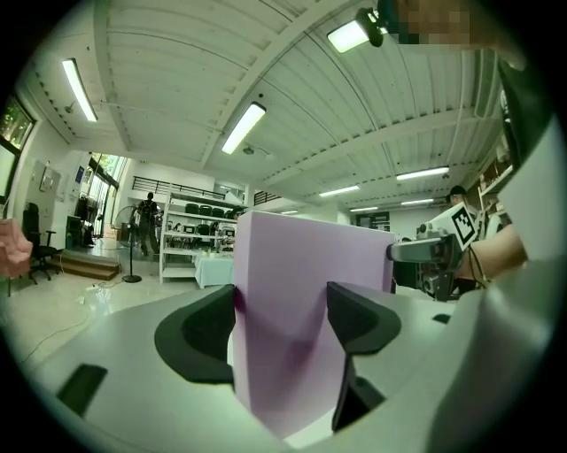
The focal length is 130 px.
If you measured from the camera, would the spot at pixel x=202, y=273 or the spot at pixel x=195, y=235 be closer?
That would be the spot at pixel x=202, y=273.
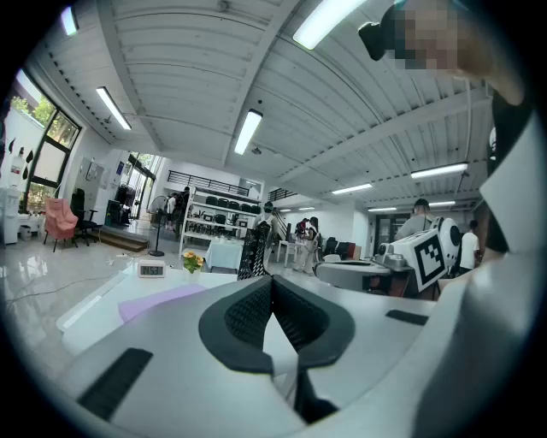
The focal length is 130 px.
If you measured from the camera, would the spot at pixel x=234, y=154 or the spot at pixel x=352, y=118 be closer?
That would be the spot at pixel x=352, y=118.
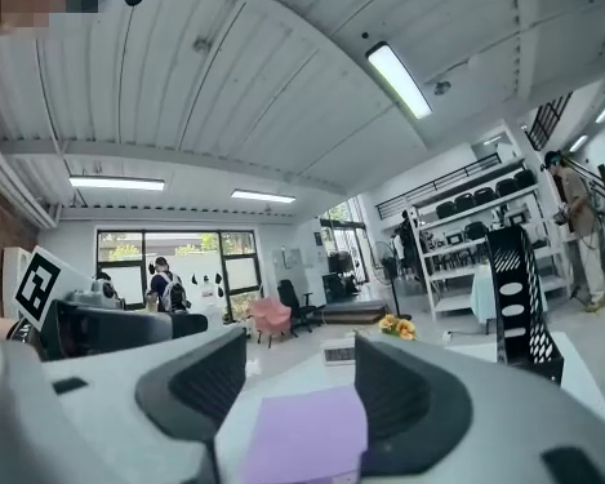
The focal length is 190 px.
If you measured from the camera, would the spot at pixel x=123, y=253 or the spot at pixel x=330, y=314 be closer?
That would be the spot at pixel x=123, y=253.
